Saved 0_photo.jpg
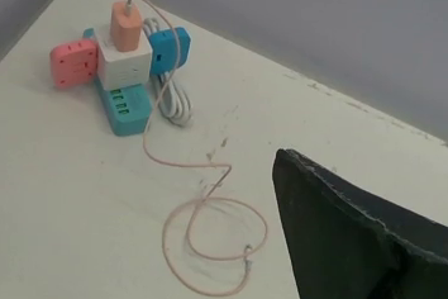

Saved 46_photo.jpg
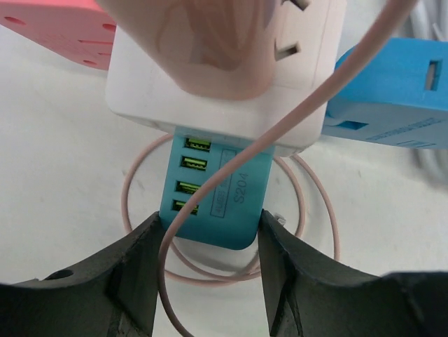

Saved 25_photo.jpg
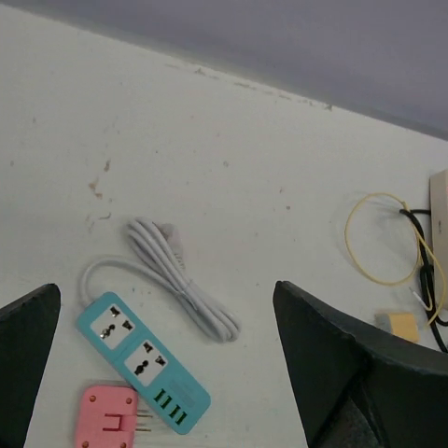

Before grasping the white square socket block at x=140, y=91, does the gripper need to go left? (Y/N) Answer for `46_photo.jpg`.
Y
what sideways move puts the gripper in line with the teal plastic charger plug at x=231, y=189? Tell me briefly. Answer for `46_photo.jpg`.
Roughly 9 millimeters to the right for the teal plastic charger plug at x=231, y=189.
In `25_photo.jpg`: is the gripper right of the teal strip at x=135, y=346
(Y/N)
Y
